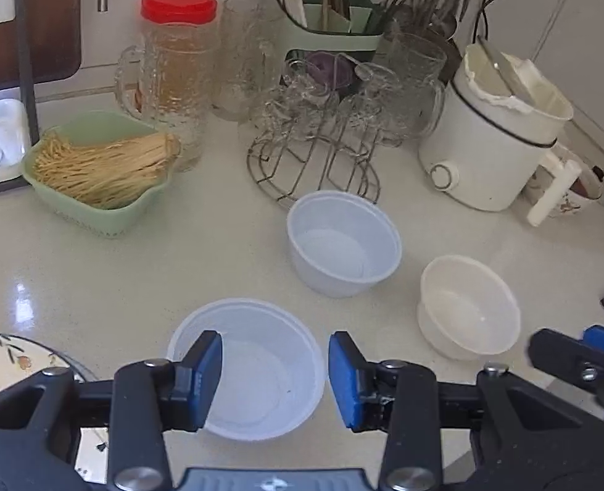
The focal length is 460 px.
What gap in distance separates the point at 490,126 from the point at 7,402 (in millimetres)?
567

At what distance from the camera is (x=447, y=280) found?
480mm

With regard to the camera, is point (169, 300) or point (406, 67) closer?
point (169, 300)

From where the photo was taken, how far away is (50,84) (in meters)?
0.533

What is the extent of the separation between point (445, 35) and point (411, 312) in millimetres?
489

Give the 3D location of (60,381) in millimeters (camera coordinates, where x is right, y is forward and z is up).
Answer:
(-51, 86, -29)

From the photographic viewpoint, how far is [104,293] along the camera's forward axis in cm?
38.9

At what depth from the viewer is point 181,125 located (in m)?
0.471

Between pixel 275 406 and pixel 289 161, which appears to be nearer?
pixel 275 406

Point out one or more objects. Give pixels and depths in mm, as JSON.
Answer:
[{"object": "cream bowl", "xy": [469, 307], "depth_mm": 485}, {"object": "white electric pot", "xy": [493, 138], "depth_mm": 534}, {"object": "bluish-white bowl", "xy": [344, 251], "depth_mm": 503}, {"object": "red-lidded jar", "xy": [179, 5], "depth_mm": 459}, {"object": "white plastic bowl", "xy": [259, 341], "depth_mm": 399}]

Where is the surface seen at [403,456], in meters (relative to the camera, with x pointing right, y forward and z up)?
(0.017, 0.068, -0.034)

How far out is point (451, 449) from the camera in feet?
1.222

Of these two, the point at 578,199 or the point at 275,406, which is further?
the point at 578,199

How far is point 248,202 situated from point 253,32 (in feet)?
0.695

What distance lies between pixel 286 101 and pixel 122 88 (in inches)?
7.31

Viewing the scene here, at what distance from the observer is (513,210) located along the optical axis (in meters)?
0.650

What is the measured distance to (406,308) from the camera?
0.471 m

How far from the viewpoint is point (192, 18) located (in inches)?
18.50
